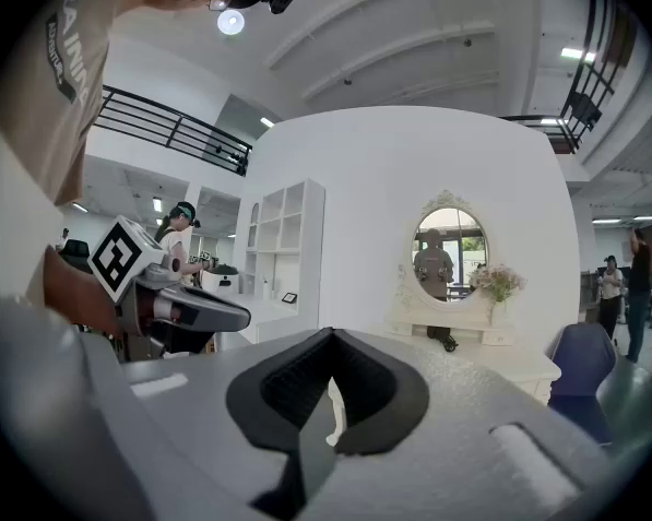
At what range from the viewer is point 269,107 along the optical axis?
2.969 m

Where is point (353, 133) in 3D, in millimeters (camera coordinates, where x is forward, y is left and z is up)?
(1316, -254, 1212)

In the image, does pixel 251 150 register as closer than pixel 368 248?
No

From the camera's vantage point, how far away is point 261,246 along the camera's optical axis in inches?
66.87

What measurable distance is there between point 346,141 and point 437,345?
69.04 inches

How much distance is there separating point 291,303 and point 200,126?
381.6 centimetres

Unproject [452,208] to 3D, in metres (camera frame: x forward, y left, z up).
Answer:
(0.799, -0.751, 0.304)

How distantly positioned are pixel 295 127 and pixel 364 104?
2171 millimetres

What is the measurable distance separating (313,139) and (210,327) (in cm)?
214.0

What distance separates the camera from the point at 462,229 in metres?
0.785

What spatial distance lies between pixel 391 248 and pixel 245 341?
4.168 ft

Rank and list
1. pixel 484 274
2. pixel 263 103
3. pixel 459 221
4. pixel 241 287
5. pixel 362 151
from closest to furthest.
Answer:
pixel 484 274
pixel 459 221
pixel 362 151
pixel 241 287
pixel 263 103

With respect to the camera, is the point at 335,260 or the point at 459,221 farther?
the point at 335,260

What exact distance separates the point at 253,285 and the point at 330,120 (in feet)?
6.835

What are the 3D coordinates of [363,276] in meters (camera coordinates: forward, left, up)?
(1.175, -0.268, -0.120)

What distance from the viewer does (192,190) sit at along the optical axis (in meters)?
2.168

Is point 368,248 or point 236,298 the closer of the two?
point 368,248

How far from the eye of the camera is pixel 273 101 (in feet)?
9.627

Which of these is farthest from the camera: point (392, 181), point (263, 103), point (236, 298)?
point (263, 103)

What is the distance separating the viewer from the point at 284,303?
1.576m

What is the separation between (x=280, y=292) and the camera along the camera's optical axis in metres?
1.786

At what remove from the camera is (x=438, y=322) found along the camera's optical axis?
75.5 centimetres

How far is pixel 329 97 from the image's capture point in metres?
2.889
